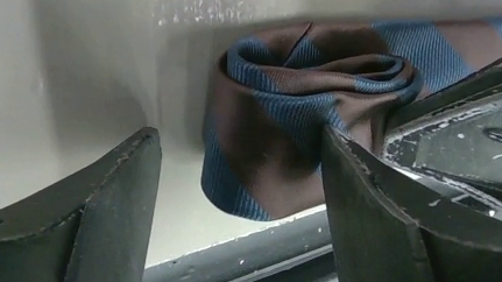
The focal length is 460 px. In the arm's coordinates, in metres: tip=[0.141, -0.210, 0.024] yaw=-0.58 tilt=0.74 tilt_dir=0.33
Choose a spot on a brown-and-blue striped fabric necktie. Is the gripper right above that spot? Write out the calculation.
Brown-and-blue striped fabric necktie: pixel (292, 80)
Where the gripper would land: (238, 137)
Offset right in the image ≈ 0.012 m
Offset up in the image ≈ 0.021 m
Image right, in the arm's axes = (cos(yaw), sin(yaw)) = (cos(-0.58), sin(-0.58)) = (0.836, -0.548)
Image up, in the arm's axes = (-sin(yaw), cos(yaw)) = (0.548, 0.836)
Move = offset right × image right + offset up × image up = 0.012 × (0.836, -0.548) + 0.021 × (0.548, 0.836) = (0.022, 0.011) m
Goal = tip + move = (0.141, -0.210) + (0.022, 0.011) = (0.163, -0.199) m
Length of the move = √(0.022² + 0.011²) = 0.025 m
Lined up (within 0.02 m)? 0.025 ≥ 0.02, so no
